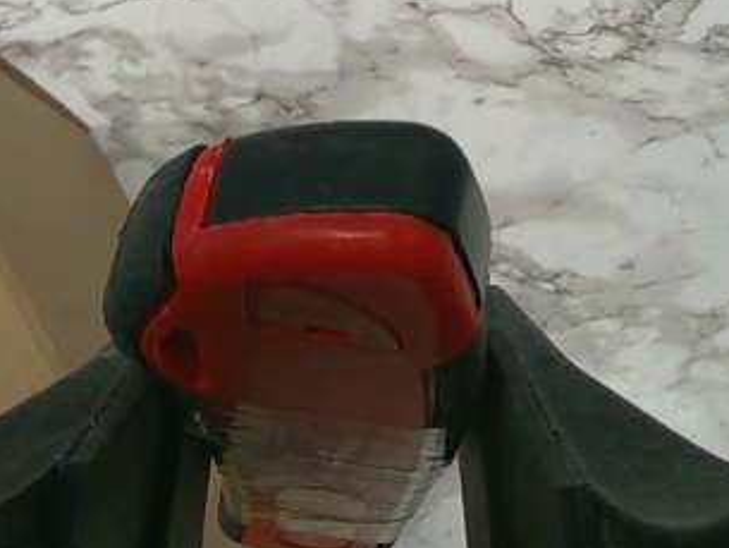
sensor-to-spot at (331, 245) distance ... 77 millimetres
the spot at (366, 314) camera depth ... 84 millimetres
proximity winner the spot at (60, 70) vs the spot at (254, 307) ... The spot at (254, 307)
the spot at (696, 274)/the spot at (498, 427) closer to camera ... The spot at (498, 427)
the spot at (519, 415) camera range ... 92 millimetres
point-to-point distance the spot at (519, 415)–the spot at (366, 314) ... 20 millimetres
